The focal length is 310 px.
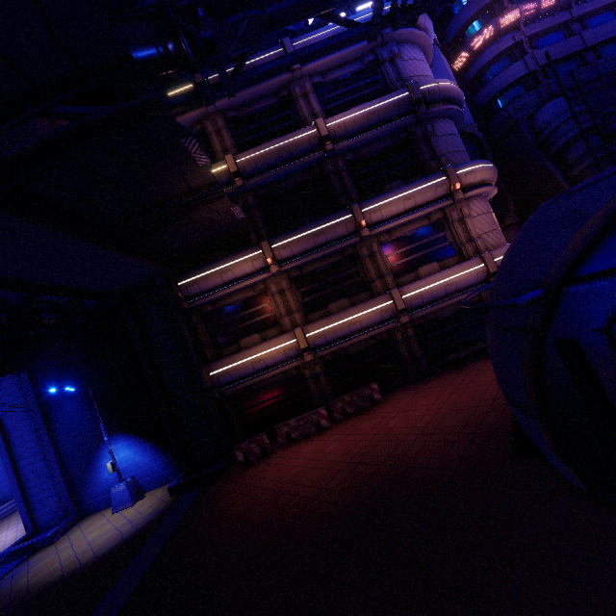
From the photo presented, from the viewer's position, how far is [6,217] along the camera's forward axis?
22.9 ft

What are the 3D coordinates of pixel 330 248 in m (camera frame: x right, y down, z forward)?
(1.14, -2.98, 15.48)

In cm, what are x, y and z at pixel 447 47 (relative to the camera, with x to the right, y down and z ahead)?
(1445, -2705, 3200)

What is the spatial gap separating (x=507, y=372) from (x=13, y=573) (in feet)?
60.6

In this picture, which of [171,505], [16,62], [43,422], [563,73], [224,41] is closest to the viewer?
[16,62]

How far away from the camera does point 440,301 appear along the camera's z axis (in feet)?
50.5

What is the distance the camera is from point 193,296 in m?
15.6

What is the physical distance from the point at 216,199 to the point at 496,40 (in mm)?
34439

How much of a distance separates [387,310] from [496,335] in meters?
8.81

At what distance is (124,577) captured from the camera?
850cm

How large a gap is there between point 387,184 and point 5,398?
2218 centimetres

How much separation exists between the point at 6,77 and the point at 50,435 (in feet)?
52.2

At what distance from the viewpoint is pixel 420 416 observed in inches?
444

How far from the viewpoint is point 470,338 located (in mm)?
16094

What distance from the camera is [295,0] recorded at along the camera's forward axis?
249 inches

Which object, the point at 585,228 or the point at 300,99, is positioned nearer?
the point at 585,228

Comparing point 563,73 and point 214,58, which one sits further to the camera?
point 563,73

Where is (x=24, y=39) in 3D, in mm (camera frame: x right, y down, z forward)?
(-4217, -3988, 4582)

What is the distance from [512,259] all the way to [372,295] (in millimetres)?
10118

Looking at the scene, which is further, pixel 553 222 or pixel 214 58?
pixel 214 58

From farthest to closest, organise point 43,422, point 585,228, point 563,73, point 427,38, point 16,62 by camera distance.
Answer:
point 563,73
point 427,38
point 43,422
point 16,62
point 585,228

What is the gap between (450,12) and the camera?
102 feet

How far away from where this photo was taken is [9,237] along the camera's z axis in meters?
7.69
